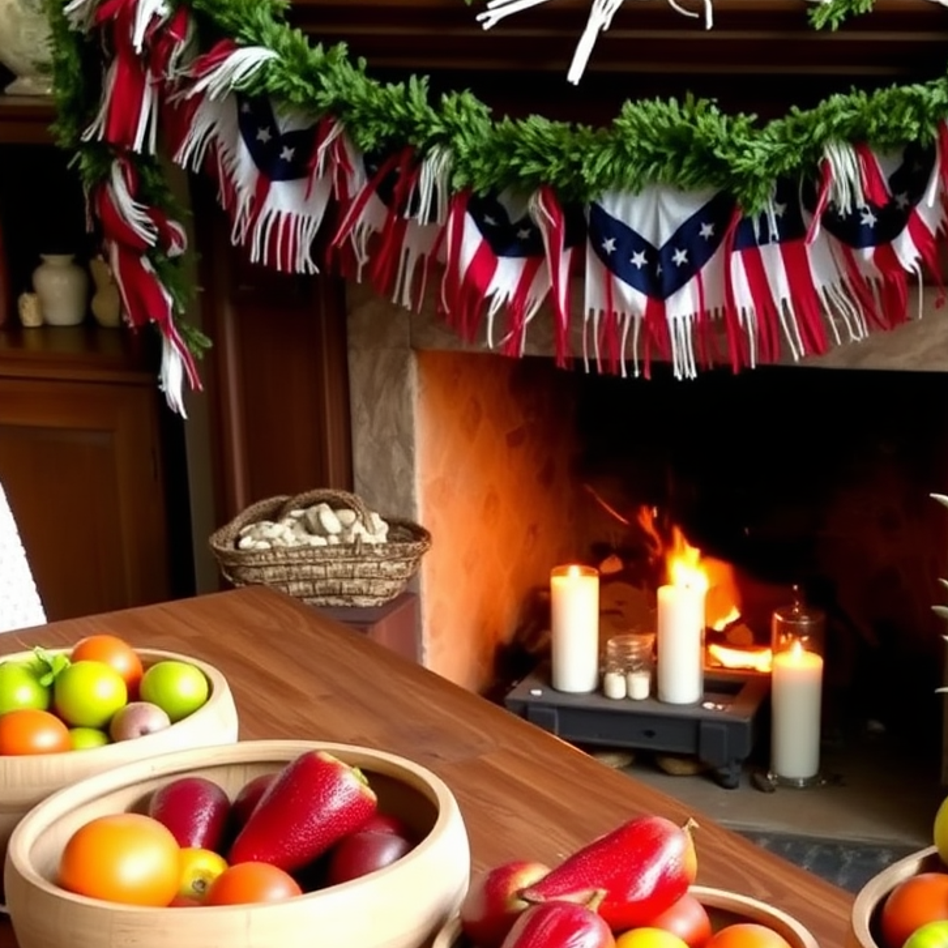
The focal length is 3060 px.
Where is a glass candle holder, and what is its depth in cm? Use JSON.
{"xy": [797, 695], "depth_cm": 465.8}
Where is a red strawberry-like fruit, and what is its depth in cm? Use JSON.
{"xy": [626, 871], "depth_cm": 185.1}
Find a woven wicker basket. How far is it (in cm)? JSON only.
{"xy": [323, 562], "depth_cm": 442.9}
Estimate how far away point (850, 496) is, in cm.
499.4
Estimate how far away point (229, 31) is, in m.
4.048
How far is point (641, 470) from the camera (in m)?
5.171
